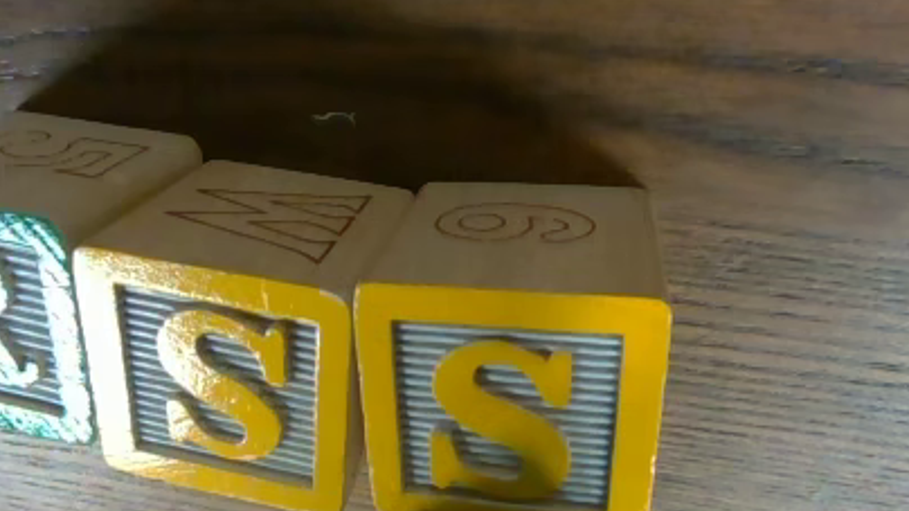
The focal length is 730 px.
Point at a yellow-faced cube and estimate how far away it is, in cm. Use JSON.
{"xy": [514, 309], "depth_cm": 6.8}
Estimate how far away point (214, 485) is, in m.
0.086
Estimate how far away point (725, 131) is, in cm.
8.6
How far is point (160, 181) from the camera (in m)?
0.089
